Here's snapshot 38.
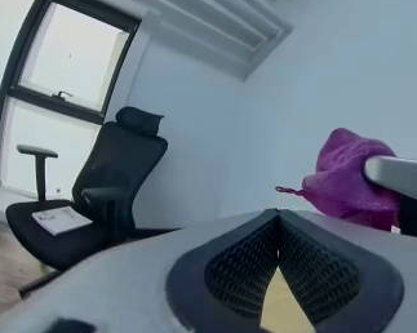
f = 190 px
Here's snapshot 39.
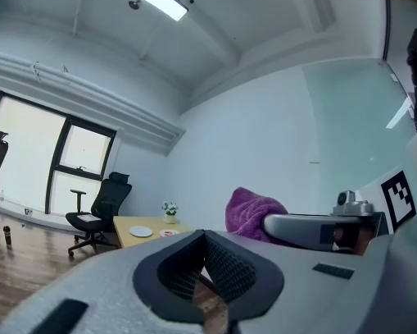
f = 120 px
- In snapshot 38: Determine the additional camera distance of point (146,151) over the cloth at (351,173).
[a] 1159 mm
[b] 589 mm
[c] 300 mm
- [a] 1159 mm
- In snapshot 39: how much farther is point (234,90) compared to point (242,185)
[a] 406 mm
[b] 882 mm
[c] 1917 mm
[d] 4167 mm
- [a] 406 mm
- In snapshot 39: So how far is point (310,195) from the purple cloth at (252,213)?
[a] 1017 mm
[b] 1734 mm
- [a] 1017 mm
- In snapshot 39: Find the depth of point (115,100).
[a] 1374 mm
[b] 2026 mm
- [a] 1374 mm
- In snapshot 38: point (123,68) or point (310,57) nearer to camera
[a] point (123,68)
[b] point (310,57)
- [b] point (310,57)
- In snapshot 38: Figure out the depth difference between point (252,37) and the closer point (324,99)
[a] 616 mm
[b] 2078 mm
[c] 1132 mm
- [a] 616 mm
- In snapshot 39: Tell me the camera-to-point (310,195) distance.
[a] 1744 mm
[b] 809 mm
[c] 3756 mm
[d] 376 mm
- [b] 809 mm
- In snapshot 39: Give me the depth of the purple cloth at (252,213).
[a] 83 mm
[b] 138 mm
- [b] 138 mm
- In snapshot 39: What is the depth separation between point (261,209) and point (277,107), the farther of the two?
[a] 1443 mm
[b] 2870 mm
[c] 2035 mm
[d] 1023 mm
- [d] 1023 mm
